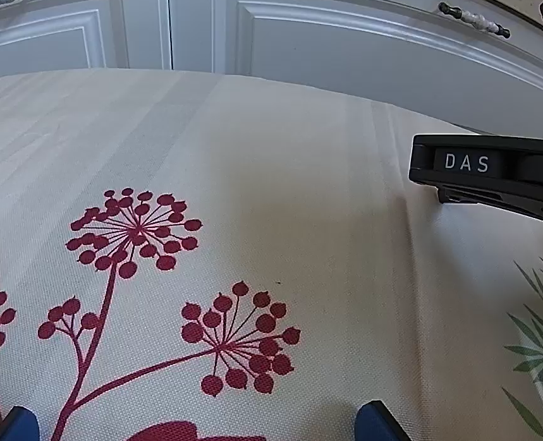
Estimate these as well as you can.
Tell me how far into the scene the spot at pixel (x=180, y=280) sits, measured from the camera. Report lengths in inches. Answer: Its depth is about 5 inches.
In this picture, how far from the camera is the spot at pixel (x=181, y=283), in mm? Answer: Around 135 millimetres.
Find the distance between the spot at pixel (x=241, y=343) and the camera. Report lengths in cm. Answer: Looks like 12 centimetres.
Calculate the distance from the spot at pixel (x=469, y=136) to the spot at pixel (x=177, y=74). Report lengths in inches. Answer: My estimate is 9 inches.
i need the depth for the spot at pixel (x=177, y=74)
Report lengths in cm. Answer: Close to 29 centimetres.
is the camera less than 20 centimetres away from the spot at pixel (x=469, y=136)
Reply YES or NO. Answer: YES
